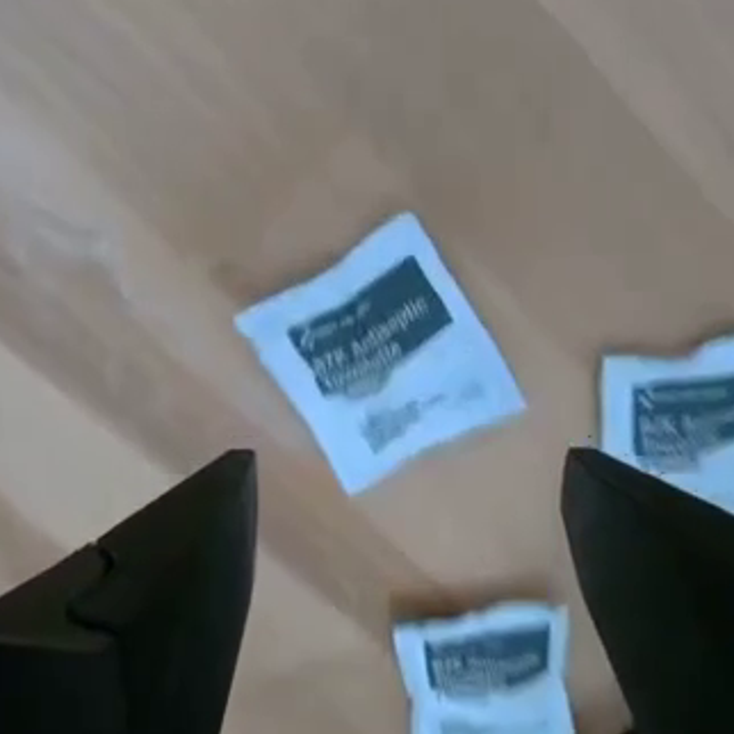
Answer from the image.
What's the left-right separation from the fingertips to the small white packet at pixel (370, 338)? 0.3 cm to the left
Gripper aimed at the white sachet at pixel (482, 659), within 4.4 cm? No
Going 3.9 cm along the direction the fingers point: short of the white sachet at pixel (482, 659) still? Yes
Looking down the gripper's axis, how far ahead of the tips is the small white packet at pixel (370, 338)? 6.6 cm
